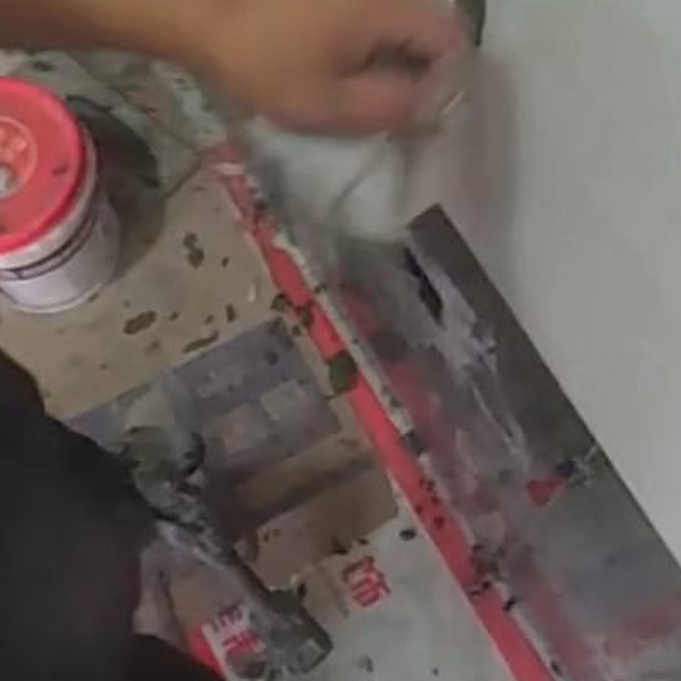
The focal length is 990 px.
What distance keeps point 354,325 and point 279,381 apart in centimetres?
14.6

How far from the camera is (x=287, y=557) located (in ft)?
4.581

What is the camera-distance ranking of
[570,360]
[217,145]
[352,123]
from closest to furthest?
[352,123] < [570,360] < [217,145]

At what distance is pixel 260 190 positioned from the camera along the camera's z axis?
1.578 meters

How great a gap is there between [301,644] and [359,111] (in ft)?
3.111

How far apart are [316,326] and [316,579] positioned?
381 millimetres

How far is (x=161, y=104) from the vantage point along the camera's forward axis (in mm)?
1688

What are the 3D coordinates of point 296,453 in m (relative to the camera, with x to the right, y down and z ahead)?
(-0.065, 0.166, 1.453)

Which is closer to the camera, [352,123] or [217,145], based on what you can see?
[352,123]

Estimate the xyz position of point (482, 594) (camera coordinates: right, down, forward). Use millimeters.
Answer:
(196, 351, 1342)

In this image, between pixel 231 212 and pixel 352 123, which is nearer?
pixel 352 123

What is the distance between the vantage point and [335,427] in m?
1.458

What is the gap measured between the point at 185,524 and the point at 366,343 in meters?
0.406

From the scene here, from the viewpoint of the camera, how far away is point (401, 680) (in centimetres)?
133.1

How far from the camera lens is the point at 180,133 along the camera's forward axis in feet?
5.569

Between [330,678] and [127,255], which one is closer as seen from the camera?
[330,678]

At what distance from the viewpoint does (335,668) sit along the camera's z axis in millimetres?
1339

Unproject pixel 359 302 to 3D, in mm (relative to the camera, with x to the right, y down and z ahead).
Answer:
(30, -57, 1565)

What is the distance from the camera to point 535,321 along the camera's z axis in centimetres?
68.8

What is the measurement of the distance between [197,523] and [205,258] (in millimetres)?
453

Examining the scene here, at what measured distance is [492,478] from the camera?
1440mm

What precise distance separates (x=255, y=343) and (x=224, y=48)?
1065mm

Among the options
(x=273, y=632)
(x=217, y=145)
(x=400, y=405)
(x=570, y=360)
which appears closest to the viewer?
(x=570, y=360)
